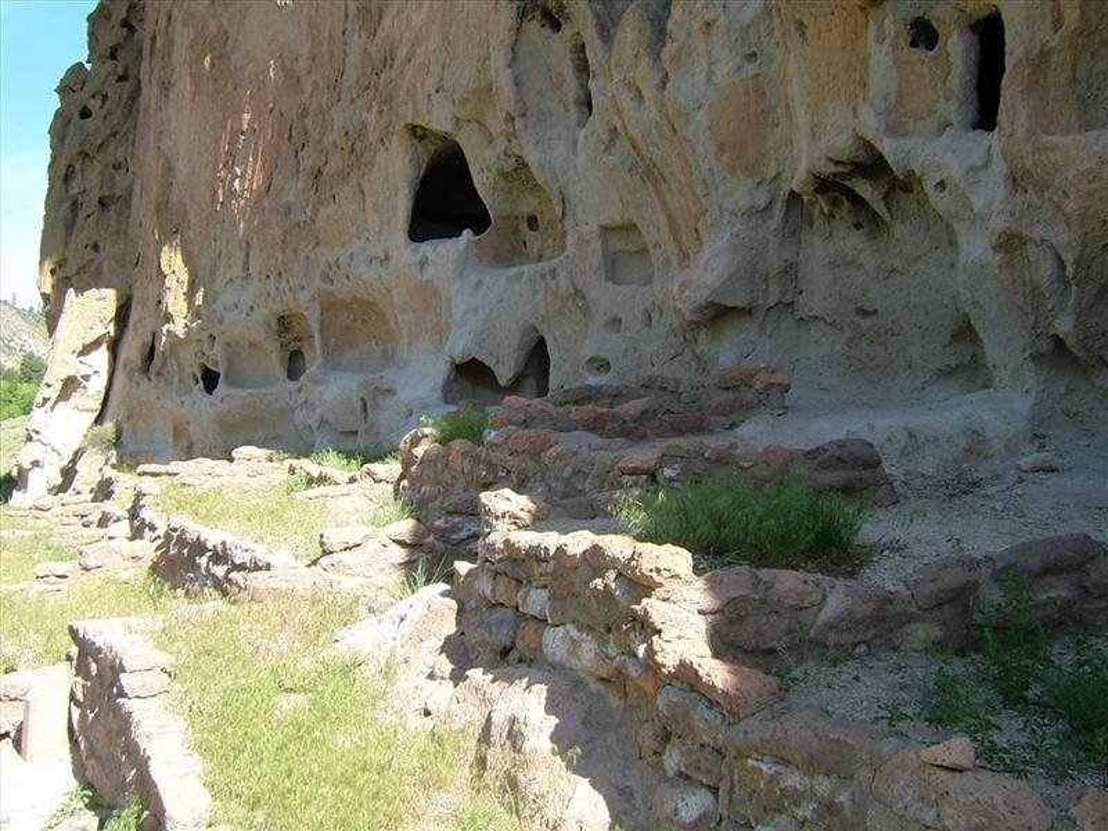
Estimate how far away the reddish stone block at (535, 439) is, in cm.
772.7
